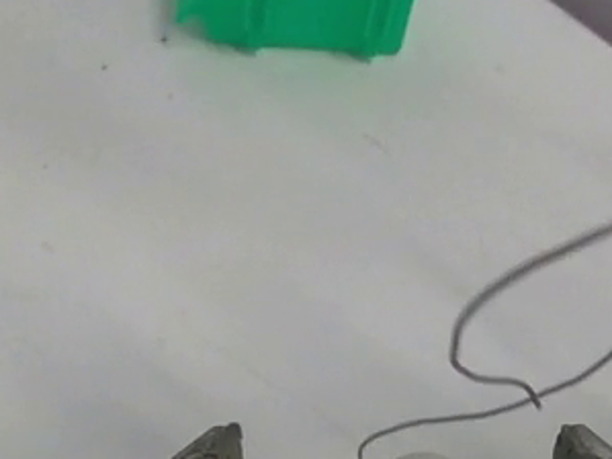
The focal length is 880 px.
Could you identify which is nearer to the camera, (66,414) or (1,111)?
(66,414)

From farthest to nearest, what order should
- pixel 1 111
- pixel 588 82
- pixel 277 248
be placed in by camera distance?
pixel 588 82, pixel 1 111, pixel 277 248

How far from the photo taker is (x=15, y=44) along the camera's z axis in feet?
2.206

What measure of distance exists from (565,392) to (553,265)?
0.101m

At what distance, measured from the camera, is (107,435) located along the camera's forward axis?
1.653 feet

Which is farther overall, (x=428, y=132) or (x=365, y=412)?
(x=428, y=132)

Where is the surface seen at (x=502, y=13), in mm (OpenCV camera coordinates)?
(169, -183, 763)

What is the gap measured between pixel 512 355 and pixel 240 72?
0.293 metres

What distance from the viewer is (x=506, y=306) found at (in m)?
0.586

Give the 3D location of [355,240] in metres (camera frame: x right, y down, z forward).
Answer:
(0.035, 0.009, 0.603)

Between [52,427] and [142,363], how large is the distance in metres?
0.062

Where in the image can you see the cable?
(457,335)

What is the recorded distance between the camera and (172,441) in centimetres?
50.5

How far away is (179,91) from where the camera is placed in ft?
2.180

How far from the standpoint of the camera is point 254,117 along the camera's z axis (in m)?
0.659

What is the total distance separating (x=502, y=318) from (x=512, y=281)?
0.031 meters

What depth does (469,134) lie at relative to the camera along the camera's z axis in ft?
2.211

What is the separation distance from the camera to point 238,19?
67.1 centimetres
